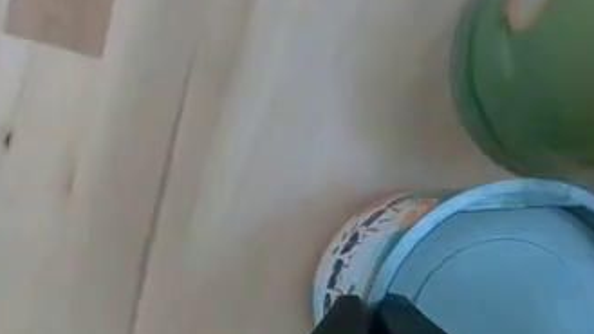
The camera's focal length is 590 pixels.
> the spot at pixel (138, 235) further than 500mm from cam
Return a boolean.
False
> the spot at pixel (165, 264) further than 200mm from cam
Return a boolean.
True
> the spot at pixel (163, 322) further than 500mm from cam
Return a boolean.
False
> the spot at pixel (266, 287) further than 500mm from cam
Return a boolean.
False
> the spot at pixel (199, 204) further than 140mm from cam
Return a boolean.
True
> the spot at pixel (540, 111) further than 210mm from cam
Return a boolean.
False
